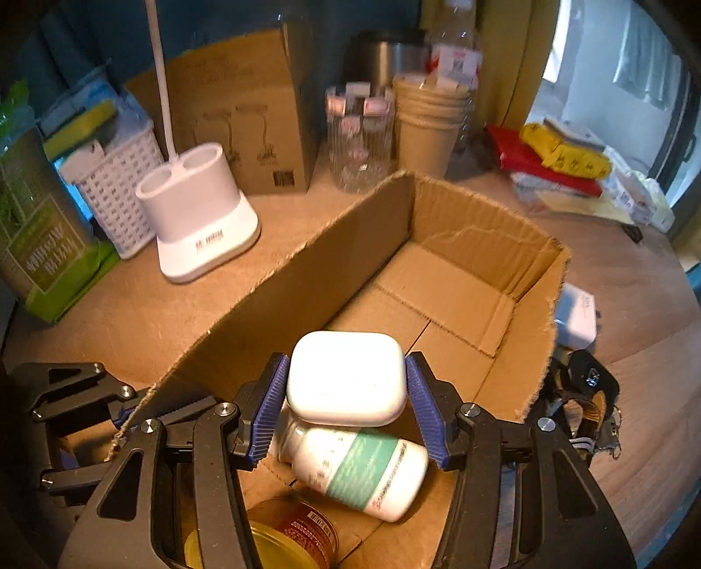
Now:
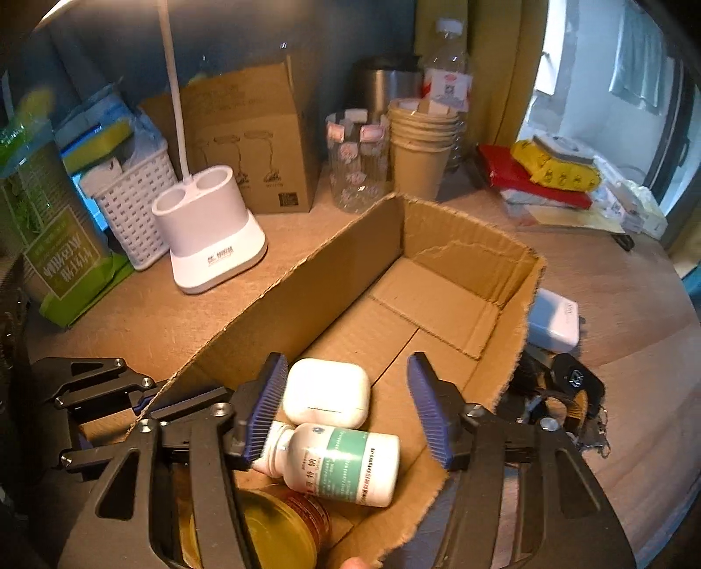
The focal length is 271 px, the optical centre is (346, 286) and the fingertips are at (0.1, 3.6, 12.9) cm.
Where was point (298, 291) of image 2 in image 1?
[294, 279]
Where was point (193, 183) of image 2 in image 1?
[180, 163]
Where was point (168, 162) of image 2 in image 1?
[153, 141]
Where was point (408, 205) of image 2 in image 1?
[419, 185]
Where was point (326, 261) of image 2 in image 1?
[327, 247]
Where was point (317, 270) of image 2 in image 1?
[317, 255]
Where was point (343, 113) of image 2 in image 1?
[344, 86]
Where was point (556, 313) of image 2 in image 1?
[575, 307]
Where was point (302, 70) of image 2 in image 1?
[299, 41]
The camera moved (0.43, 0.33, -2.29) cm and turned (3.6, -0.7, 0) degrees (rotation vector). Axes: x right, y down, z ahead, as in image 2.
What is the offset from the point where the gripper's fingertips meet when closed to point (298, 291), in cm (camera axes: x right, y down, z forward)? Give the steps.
In image 1: (294, 279)
Lens distortion: small
With the camera's turn undone = (294, 279) rotated by (-3.6, 0.7, 0) degrees = (297, 296)
Parallax in y = 296 − 291 = 5 px, too small to triangulate
Depth ≈ 16.3 cm
Right of the camera = (x − centre x) × depth ÷ focal length = (298 − 346) × 16.3 ÷ 271 = -2.9 cm
Down from the camera = (y − centre y) × depth ÷ focal length = (291 − 286) × 16.3 ÷ 271 = 0.3 cm
Offset = (right, down, depth) − fingertips = (-2.9, 0.3, 16.3) − (0.1, 3.6, 12.9) = (-3.0, -3.3, 3.4) cm
Between the fingers? no
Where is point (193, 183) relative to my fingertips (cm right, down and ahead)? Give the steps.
In image 1: (180, 163)
Lens distortion: too large to triangulate
Depth ≈ 22.5 cm
Right of the camera ≈ -15.4 cm
Down from the camera ≈ -10.3 cm
Offset = (right, down, depth) − fingertips = (-15.4, -10.3, 22.5) − (0.1, 3.6, 12.9) = (-15.5, -13.9, 9.6) cm
Between the fingers? no
